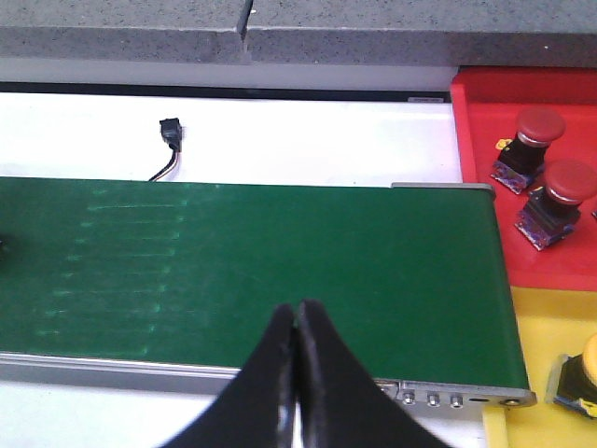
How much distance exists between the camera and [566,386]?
309 millimetres

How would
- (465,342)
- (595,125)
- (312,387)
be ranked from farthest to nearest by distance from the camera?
1. (595,125)
2. (465,342)
3. (312,387)

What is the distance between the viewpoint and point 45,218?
0.365 meters

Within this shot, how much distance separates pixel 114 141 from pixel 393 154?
0.301 m

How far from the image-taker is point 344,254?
33.2 cm

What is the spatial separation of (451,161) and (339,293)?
0.722ft

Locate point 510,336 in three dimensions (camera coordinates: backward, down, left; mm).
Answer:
(-292, 78, -136)

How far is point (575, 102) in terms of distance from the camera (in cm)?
48.3

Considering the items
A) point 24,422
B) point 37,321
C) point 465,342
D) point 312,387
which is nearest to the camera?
point 312,387

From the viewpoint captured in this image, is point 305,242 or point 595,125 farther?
point 595,125

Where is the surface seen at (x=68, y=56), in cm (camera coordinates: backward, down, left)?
(-50.1, -16.9, 24.5)

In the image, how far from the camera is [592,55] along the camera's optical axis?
0.430 meters

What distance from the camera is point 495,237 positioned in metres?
0.333

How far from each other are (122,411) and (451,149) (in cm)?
37.8

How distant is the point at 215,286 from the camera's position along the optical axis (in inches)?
12.76

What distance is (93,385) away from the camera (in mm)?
351

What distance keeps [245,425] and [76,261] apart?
31.8 centimetres

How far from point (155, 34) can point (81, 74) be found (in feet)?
0.435

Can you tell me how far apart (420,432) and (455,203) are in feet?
1.004

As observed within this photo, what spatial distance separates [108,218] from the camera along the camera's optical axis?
362 mm

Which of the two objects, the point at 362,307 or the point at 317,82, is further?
the point at 317,82

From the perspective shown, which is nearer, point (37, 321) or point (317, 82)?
point (37, 321)

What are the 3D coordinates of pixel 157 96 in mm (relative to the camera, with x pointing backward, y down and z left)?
(-542, -137, 163)
